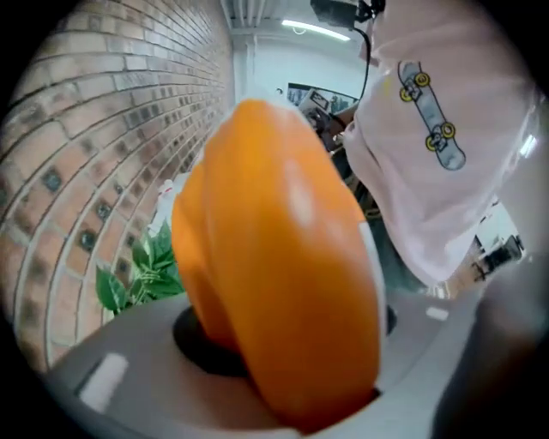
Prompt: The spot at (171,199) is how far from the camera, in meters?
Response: 0.35 m

